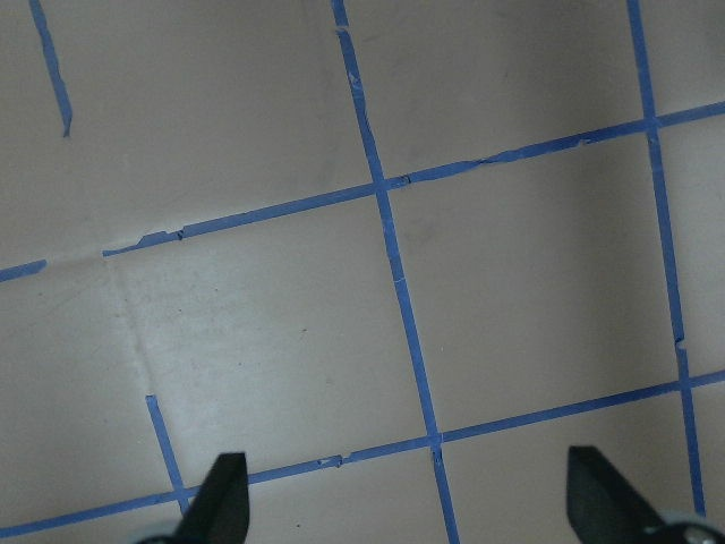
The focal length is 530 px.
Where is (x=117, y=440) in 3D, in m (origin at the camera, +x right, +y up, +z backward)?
(-0.232, -0.158, -0.493)

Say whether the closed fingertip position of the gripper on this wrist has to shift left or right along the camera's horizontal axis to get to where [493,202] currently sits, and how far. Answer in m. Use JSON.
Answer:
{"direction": "right", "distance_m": 0.100}

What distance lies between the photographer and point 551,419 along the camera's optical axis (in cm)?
49.4

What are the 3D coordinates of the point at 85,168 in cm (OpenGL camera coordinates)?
(-24.0, 8.9, -45.2)

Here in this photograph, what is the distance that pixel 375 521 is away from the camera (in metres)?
0.509

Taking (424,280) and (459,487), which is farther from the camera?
(459,487)

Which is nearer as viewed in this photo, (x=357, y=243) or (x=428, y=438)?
(x=357, y=243)

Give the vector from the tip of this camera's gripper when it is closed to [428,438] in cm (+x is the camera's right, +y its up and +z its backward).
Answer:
(4.8, -9.8, -33.5)

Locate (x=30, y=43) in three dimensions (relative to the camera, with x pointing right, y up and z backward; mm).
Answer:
(-279, 190, -435)

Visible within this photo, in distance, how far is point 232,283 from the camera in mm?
470

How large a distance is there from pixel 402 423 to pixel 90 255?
0.320 metres

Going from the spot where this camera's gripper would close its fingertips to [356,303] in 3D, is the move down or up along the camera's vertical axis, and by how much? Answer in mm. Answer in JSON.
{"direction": "up", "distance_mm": 30}

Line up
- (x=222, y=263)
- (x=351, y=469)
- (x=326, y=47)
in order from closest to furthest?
(x=326, y=47)
(x=222, y=263)
(x=351, y=469)

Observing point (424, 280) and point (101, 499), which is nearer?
point (424, 280)

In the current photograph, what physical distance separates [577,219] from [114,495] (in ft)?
1.641

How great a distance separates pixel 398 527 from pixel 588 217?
1.121 feet

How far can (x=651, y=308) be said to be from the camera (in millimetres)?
477

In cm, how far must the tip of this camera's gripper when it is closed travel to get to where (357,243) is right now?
31.7

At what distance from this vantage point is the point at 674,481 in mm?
505

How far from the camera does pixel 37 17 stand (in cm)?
43.2

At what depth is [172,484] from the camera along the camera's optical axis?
500 millimetres

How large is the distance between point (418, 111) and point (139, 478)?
0.425 m

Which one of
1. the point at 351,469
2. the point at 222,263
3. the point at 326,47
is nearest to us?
the point at 326,47

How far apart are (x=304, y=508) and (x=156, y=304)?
0.781ft

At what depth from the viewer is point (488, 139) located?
45.2 cm

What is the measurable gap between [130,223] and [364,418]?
27.3cm

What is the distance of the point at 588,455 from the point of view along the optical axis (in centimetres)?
13.6
